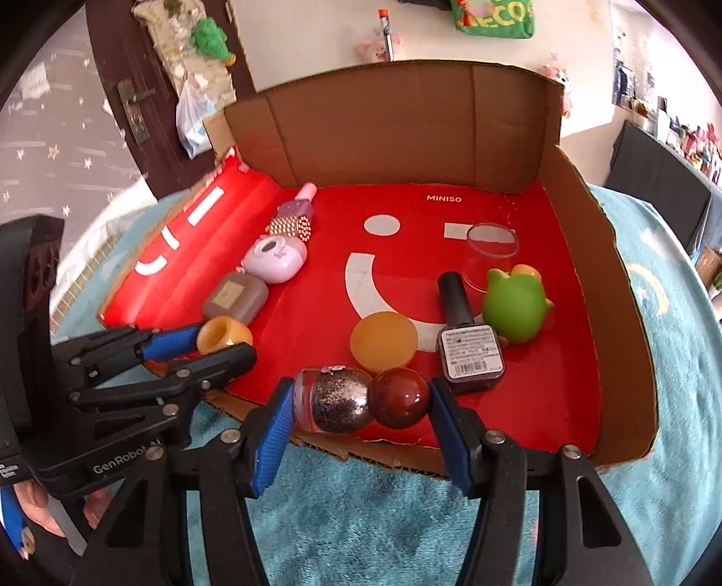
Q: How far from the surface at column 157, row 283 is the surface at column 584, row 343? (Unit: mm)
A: 344 millimetres
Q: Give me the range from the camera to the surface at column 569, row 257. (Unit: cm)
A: 15.3 centimetres
